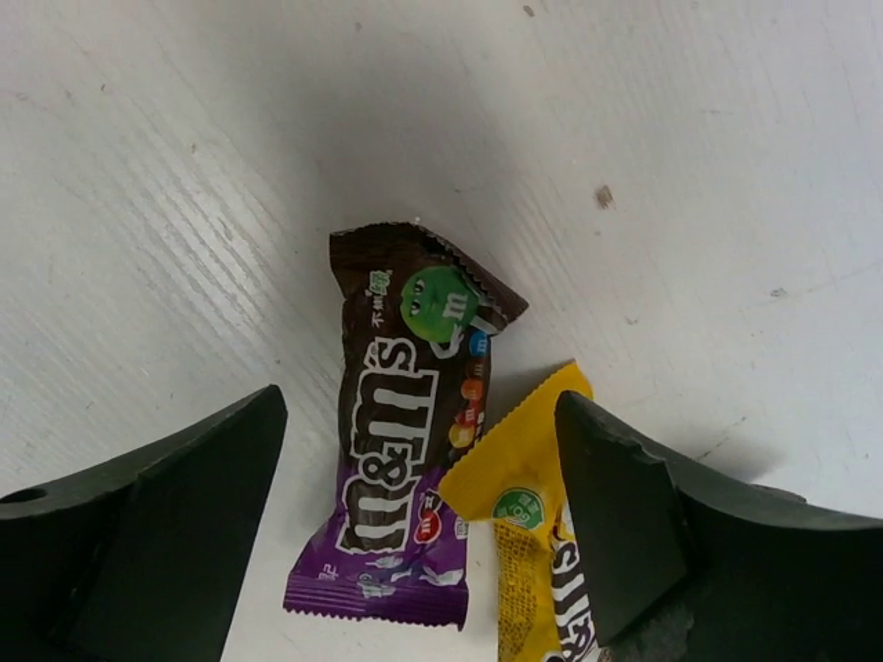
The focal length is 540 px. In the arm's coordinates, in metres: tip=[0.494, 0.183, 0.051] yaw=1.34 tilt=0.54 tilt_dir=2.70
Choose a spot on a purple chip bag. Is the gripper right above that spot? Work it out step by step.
Purple chip bag: pixel (424, 309)
Going straight down, the gripper lands at: (418, 395)
Gap right in the image ≈ 0.002 m
Gap up in the image ≈ 0.024 m
Image right, in the arm's axes = (cos(yaw), sin(yaw)) = (cos(1.34), sin(1.34)) = (0.229, 0.973)
Image up, in the arm's axes = (-sin(yaw), cos(yaw)) = (-0.973, 0.229)
Move = gap right * image right + gap up * image up = 0.002 * (0.229, 0.973) + 0.024 * (-0.973, 0.229) = (-0.023, 0.007) m
New position = tip + move = (0.494, 0.183) + (-0.023, 0.007) = (0.471, 0.190) m
Length of the move = sqrt((-0.023)^2 + 0.007^2) = 0.024 m
Lined up (within 0.02 m)? 0.024 >= 0.02, so no
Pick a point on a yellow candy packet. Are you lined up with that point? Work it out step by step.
Yellow candy packet: pixel (507, 482)
Going straight down, the gripper lands at: (418, 395)
Gap right in the image ≈ 0.027 m
Gap up in the image ≈ -0.030 m
Image right, in the arm's axes = (cos(yaw), sin(yaw)) = (cos(1.34), sin(1.34)) = (0.229, 0.973)
Image up, in the arm's axes = (-sin(yaw), cos(yaw)) = (-0.973, 0.229)
Move = gap right * image right + gap up * image up = 0.027 * (0.229, 0.973) + (-0.030) * (-0.973, 0.229) = (0.035, 0.019) m
New position = tip + move = (0.494, 0.183) + (0.035, 0.019) = (0.529, 0.202) m
Length of the move = sqrt(0.035^2 + 0.019^2) = 0.040 m
Lined up (within 0.02 m)? 0.040 >= 0.02, so no
